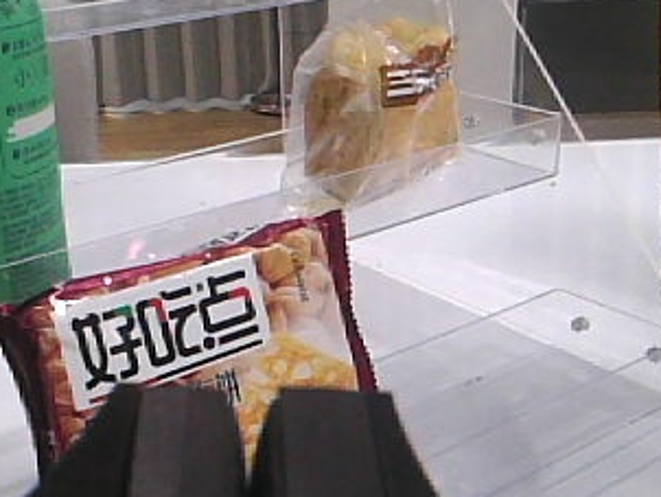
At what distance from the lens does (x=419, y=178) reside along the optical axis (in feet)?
1.614

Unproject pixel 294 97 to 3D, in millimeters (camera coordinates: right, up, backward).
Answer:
(-18, 73, -519)

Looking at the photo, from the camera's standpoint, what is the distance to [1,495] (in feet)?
1.513

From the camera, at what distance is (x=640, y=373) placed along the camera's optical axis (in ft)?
1.816

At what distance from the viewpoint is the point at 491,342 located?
1.932 ft

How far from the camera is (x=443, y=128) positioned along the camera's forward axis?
50.4 cm

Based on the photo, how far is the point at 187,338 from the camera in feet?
1.202

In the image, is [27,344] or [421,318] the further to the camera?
[421,318]

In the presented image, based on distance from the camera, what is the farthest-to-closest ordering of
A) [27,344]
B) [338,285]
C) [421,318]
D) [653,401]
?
[421,318]
[653,401]
[338,285]
[27,344]

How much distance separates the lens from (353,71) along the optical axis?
1.544ft

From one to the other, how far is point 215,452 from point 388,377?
1.496ft

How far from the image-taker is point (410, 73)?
46.8 cm

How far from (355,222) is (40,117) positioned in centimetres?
15.7

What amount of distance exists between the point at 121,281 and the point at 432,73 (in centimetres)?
18.7

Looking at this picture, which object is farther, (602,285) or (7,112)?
(602,285)

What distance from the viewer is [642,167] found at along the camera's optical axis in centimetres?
86.9

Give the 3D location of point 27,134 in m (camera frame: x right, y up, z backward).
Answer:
(-0.104, 0.039, -0.361)

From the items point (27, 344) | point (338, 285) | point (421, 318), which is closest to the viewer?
point (27, 344)

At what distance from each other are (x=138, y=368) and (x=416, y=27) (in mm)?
228

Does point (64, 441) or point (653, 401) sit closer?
point (64, 441)

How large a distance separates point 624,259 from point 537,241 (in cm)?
5.9

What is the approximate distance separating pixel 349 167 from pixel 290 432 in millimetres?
381

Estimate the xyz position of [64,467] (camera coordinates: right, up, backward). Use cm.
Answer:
(-2.4, -2.0, -9.6)
